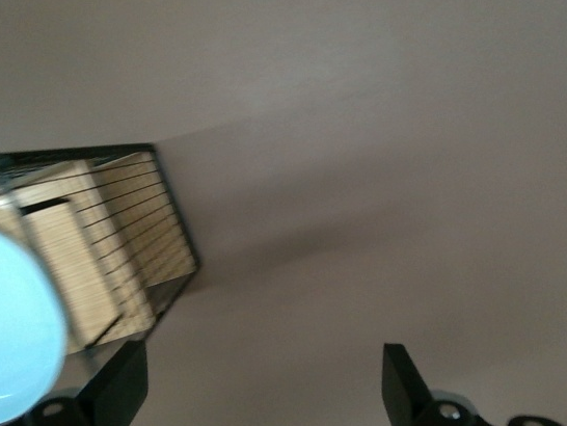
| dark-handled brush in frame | N |
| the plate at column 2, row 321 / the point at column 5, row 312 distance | 0.8 centimetres |
